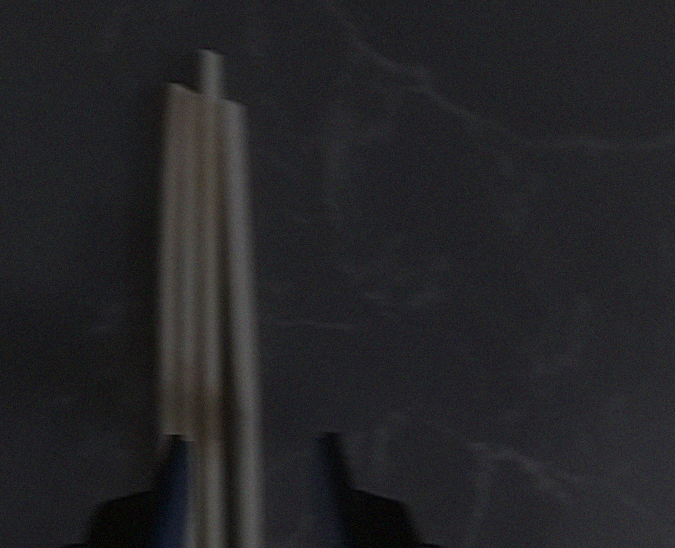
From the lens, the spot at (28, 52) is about 148 mm away.
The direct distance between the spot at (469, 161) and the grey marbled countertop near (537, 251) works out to 24 mm.
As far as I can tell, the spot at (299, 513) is 136 mm from the camera.
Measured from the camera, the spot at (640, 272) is 117 mm away.
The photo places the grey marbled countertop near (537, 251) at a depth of 122 mm.
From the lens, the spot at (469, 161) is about 125 mm away.
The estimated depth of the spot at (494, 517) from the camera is 126 mm.
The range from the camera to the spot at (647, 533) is 118 mm.
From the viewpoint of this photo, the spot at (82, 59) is 144 mm away.
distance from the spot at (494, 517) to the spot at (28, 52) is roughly 180 mm
